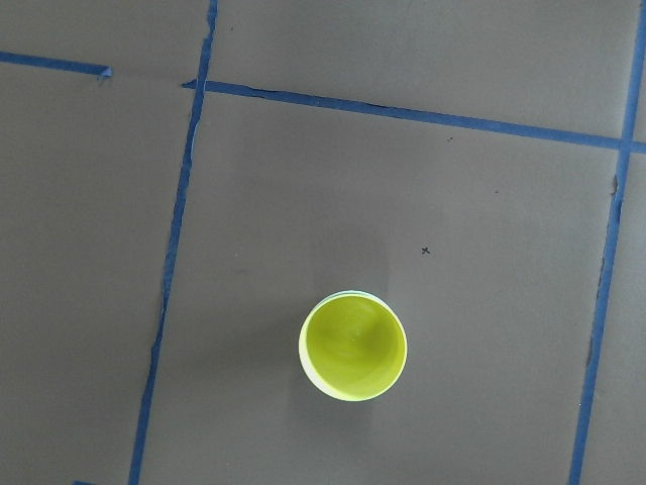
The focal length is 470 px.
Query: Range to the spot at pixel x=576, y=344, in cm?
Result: 42.3
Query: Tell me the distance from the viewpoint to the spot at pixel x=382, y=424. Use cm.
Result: 43.0
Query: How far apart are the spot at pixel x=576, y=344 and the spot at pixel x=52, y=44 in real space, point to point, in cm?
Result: 57.0
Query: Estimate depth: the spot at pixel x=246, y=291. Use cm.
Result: 43.8
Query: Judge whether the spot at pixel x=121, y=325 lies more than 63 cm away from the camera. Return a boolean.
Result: false
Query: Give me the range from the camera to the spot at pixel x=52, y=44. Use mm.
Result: 452
